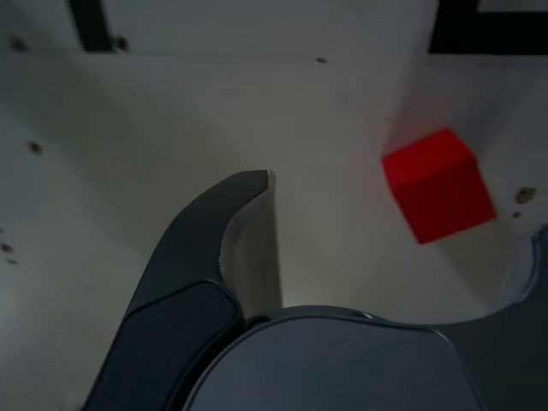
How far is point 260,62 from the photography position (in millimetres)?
181

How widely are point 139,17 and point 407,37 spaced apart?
140 millimetres

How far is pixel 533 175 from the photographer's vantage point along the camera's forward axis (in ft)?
0.636

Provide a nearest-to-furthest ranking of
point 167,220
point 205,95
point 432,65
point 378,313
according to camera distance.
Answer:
1. point 432,65
2. point 205,95
3. point 167,220
4. point 378,313

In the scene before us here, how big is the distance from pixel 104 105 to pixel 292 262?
0.548ft

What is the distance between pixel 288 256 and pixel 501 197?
14.4cm

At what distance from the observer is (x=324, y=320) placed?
61mm

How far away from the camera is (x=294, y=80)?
0.603ft

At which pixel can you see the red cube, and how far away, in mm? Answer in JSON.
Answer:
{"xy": [438, 183], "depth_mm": 164}

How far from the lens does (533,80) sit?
16.8 centimetres

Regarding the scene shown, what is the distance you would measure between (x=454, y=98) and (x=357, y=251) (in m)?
0.116

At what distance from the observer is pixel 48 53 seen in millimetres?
195

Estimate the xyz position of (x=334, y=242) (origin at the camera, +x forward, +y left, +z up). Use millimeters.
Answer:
(239, -45, -26)

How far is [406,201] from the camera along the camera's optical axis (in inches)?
6.79

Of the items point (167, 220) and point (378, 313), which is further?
point (378, 313)

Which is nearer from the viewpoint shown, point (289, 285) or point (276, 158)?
point (276, 158)

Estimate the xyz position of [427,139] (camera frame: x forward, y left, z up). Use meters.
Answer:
(0.188, -0.088, 0.038)

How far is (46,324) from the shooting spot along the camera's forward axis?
34.9 cm
